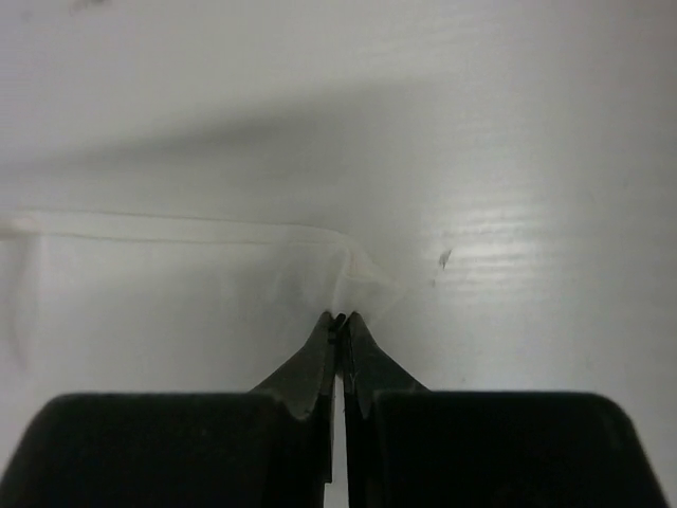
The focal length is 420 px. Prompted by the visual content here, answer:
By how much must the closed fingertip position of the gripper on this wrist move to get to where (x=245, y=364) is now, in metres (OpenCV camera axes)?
(-0.035, 0.018, 0.009)

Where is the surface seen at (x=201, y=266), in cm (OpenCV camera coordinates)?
(-5.3, 0.3, 15.4)

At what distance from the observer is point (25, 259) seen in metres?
0.159

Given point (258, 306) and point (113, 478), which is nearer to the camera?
point (113, 478)

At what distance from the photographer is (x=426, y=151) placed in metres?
0.143

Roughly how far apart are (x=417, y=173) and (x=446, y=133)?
0.016m

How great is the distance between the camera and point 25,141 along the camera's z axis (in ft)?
0.508

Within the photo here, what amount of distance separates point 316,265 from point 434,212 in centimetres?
4.5

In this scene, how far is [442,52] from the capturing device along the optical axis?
0.457 feet

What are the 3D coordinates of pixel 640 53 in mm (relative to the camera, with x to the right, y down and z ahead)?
(96, -66, 134)

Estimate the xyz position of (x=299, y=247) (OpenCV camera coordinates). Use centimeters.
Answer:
(-1.6, -0.3, 15.0)

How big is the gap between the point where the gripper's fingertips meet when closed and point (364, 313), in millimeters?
10

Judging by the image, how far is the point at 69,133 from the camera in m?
0.153

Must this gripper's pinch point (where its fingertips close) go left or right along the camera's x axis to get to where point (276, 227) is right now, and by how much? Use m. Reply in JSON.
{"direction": "left", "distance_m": 0.022}

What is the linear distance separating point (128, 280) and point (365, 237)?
0.091 meters

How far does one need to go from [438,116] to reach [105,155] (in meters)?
0.121

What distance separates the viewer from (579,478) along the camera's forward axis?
3.0 cm

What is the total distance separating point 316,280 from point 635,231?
0.110 meters

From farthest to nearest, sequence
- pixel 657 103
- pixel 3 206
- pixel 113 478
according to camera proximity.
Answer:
pixel 3 206
pixel 657 103
pixel 113 478

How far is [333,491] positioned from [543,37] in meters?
0.147

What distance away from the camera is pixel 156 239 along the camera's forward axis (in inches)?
6.07

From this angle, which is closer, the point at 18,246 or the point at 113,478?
the point at 113,478

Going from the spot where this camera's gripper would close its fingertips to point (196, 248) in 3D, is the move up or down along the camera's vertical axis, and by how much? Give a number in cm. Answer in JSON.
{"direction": "up", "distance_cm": 2.6}

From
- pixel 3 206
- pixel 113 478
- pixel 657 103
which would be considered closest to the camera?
pixel 113 478

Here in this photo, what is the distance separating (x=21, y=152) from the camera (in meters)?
0.155

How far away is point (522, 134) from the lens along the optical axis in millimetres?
139
